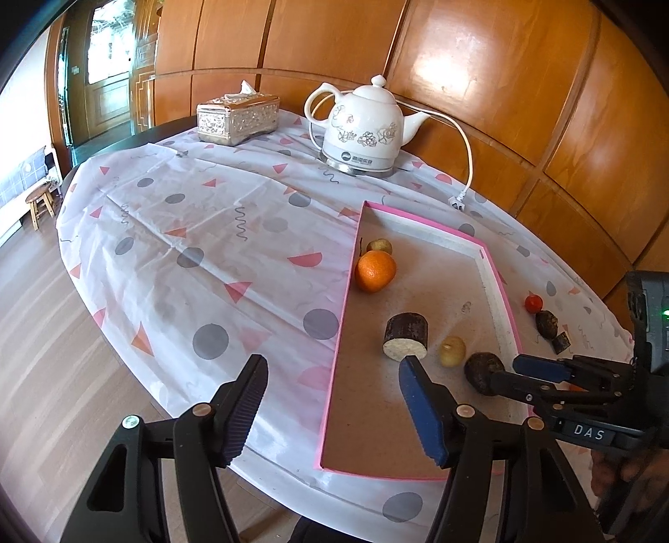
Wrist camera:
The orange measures 1.6 in across.
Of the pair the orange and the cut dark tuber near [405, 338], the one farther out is the orange.
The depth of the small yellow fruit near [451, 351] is 7.8 in.
